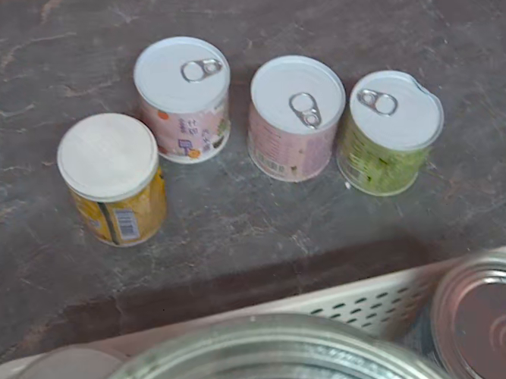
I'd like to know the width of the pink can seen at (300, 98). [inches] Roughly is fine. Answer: My estimate is 3 inches.
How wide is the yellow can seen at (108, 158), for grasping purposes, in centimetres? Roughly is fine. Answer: 6 centimetres
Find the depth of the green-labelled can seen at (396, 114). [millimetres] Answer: About 406 millimetres from the camera.
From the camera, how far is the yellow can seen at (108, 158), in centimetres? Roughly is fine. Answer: Estimated at 35 centimetres.
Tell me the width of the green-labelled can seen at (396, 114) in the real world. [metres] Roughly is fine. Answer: It measures about 0.07 metres.
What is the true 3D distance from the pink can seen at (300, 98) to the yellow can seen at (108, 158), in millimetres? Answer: Looks like 155 millimetres.
